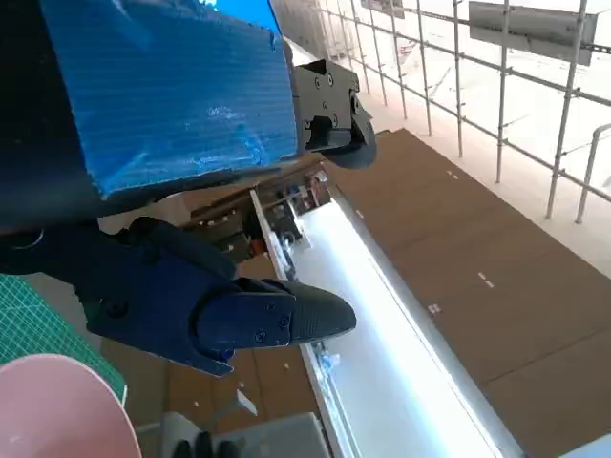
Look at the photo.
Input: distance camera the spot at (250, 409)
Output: 4.6 feet.
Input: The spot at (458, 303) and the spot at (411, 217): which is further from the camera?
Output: The spot at (411, 217).
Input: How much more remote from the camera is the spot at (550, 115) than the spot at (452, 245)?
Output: 1.3 feet.
